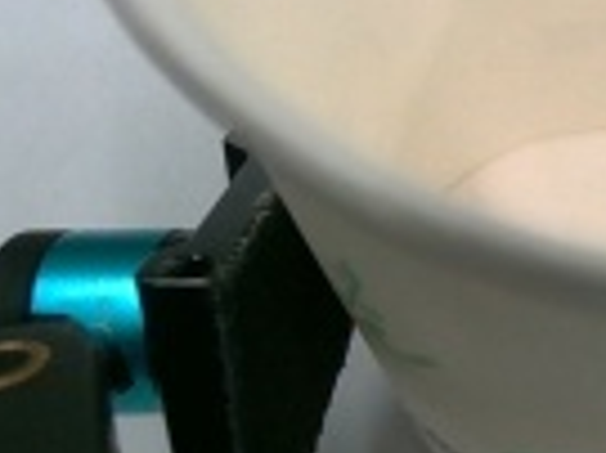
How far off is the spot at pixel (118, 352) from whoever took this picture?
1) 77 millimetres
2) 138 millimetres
1
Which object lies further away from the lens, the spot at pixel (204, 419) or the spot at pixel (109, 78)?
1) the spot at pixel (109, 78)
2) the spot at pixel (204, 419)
1
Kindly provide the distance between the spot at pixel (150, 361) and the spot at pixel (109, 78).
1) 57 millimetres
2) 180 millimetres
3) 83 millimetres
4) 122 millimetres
3
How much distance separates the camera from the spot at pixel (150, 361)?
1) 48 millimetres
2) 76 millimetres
2
